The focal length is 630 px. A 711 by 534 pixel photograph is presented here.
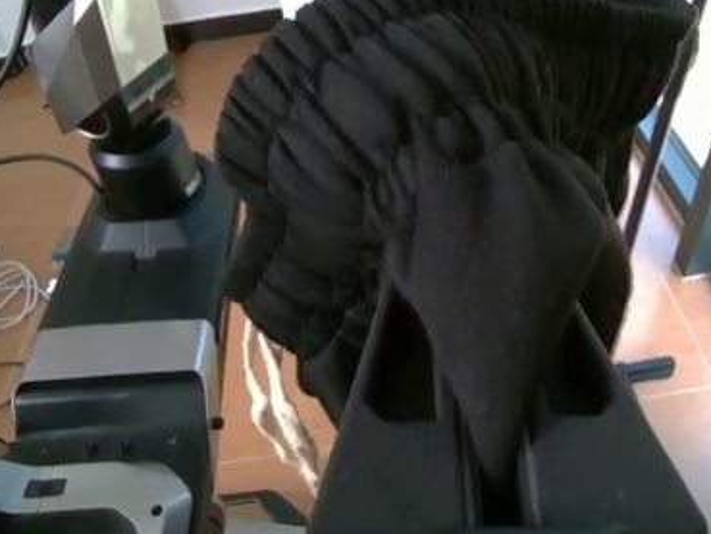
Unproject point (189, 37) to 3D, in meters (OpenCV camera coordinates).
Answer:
(-0.699, -0.979, 2.692)

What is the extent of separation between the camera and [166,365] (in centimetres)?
50.8

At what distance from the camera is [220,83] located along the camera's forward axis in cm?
241.8

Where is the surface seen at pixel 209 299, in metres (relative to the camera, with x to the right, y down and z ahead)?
(-0.125, 0.028, 0.554)

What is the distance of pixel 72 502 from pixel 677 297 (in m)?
1.409

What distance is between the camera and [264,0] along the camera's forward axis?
2.592 metres

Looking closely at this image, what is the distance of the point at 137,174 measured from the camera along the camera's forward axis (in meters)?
0.573

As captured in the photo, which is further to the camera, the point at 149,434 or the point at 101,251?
the point at 101,251

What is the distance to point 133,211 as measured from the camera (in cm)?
59.9

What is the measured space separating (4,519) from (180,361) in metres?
0.152

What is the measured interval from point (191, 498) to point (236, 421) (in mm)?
977

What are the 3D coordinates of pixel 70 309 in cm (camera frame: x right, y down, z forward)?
(-24.2, 3.6, 55.7)

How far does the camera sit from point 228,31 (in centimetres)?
267.3

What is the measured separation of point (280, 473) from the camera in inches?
51.89

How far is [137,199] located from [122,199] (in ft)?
0.046

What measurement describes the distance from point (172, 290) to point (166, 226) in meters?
0.074

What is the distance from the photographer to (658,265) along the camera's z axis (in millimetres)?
1529

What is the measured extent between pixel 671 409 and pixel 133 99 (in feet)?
3.993

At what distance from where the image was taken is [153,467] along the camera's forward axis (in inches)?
18.62

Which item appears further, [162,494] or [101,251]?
[101,251]
